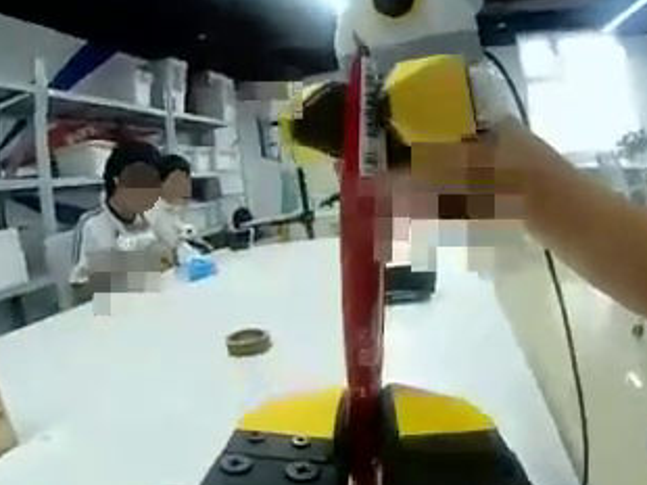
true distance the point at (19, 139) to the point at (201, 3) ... 1.93 meters.
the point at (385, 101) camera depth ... 0.11 meters.
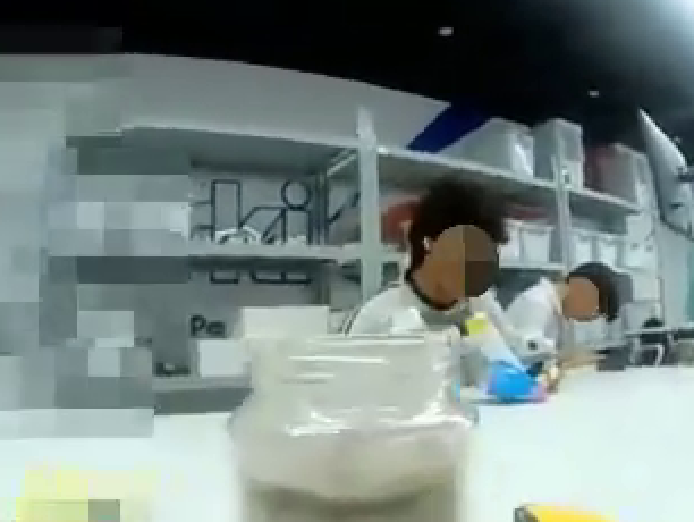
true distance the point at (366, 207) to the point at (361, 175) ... 0.16 meters.
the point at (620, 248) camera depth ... 3.40 meters.
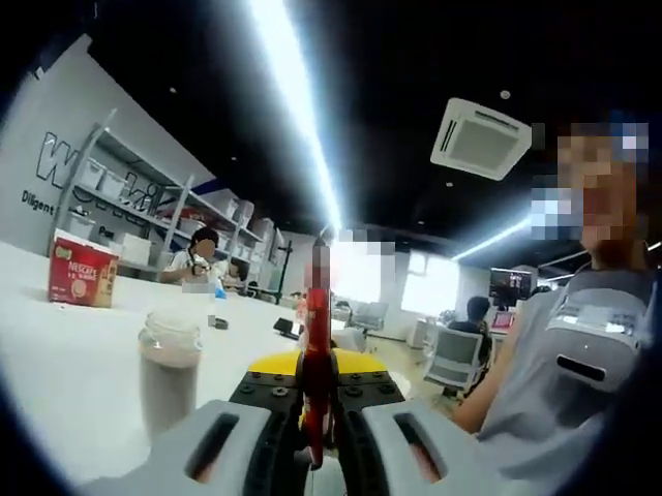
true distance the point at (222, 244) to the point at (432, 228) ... 4.19 meters.
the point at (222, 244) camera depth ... 3.55 meters.
